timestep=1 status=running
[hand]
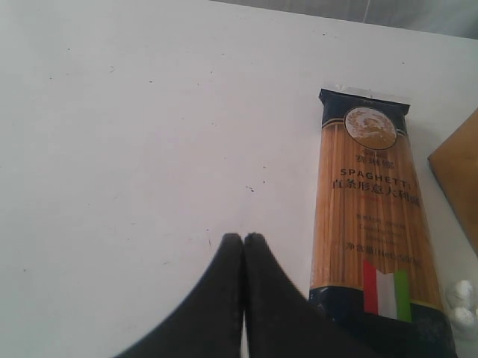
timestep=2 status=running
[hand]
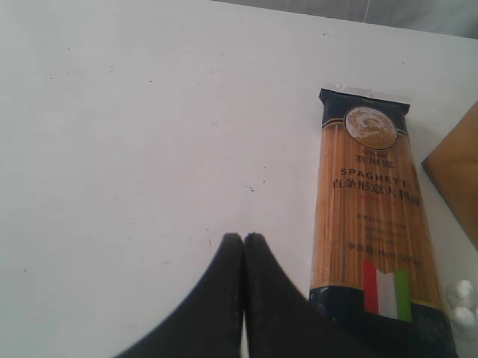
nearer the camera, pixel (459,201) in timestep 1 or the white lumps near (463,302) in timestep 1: white lumps near (463,302) in timestep 1
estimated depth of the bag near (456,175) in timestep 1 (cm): 32
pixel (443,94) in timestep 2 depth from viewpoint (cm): 49
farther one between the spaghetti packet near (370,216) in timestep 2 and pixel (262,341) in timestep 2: spaghetti packet near (370,216) in timestep 2
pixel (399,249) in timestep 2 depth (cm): 26
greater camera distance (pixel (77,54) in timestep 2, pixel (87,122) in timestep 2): pixel (77,54) in timestep 2
